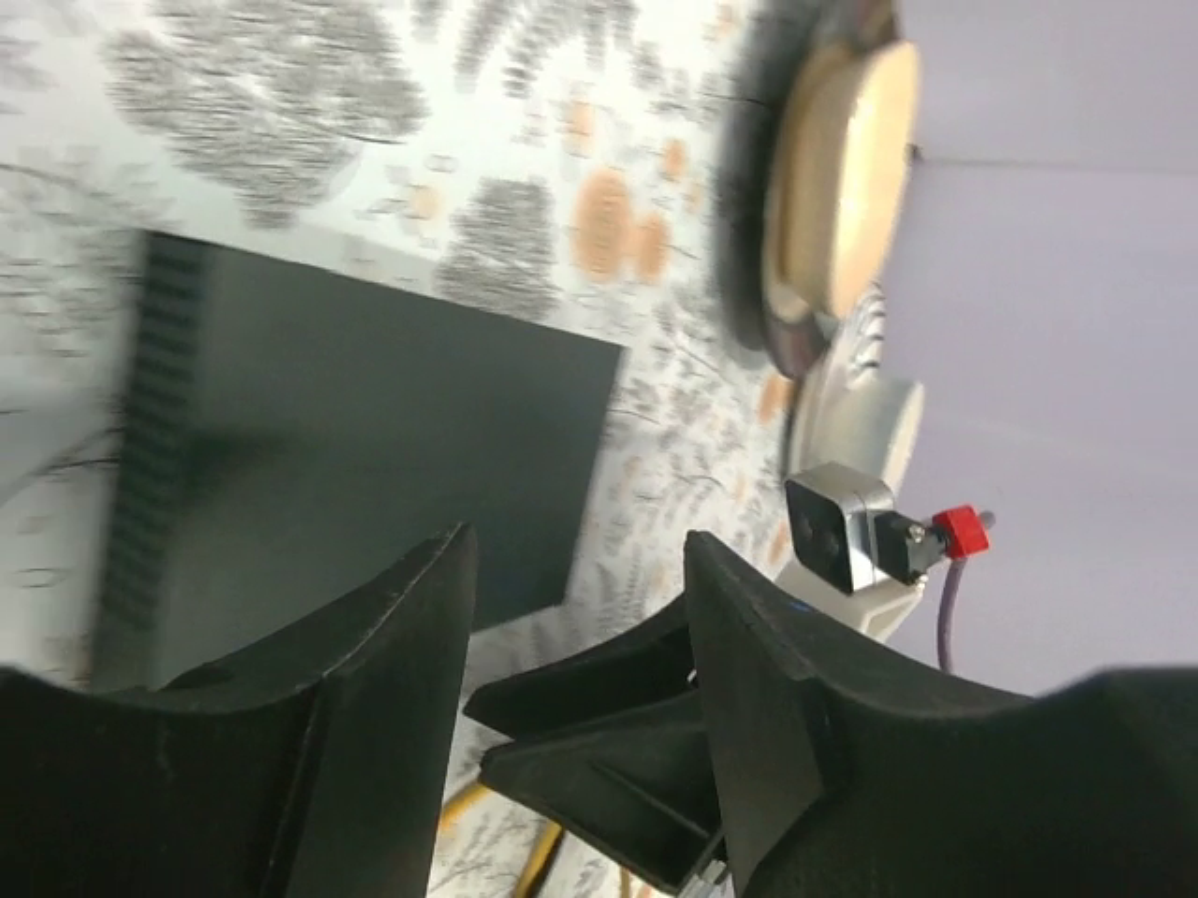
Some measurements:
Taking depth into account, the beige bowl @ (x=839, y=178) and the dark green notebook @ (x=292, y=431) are 12 inches apart.
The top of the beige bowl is 2 inches above the tabletop.
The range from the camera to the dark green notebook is 6 inches.
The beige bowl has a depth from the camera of 14 inches.
